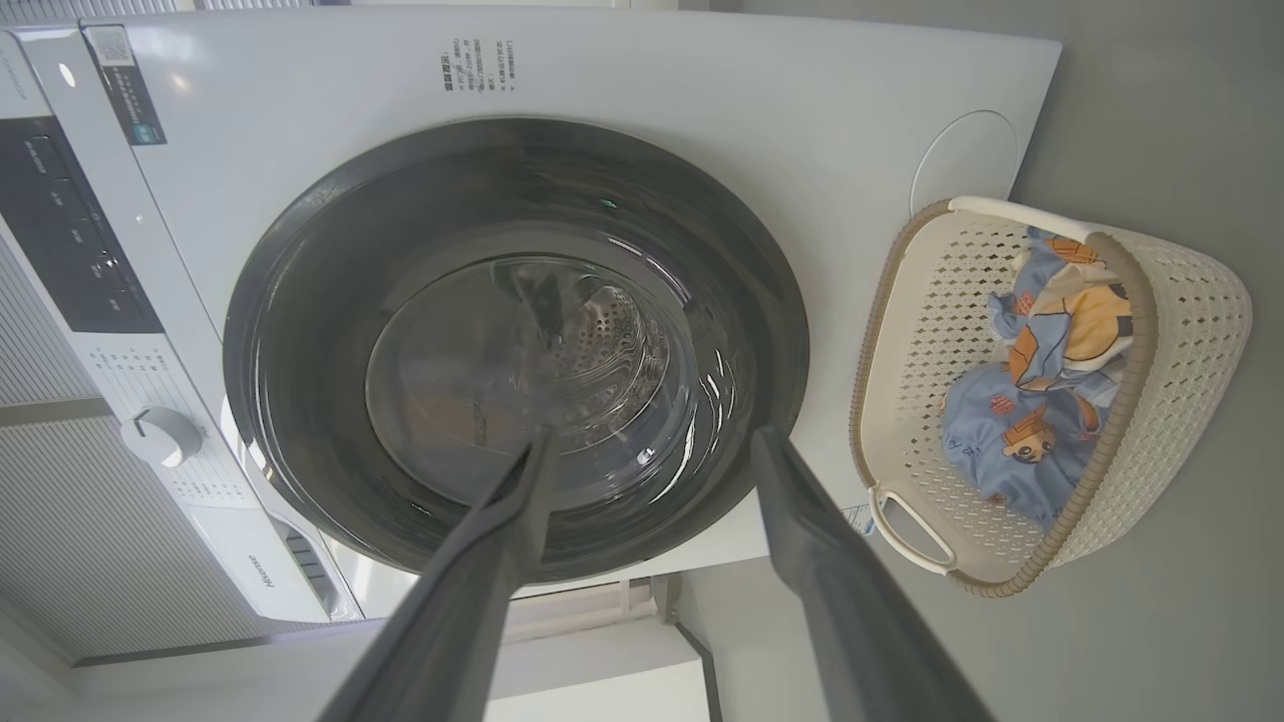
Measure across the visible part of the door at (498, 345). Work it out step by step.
Real size ~ 43.6 cm
Edges: (229, 322), (805, 373)
Apparent size = sqrt((805 - 229)**2 + (373 - 322)**2) = 578 px
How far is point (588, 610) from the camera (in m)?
2.16
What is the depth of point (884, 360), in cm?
48.8
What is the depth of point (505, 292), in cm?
42.0
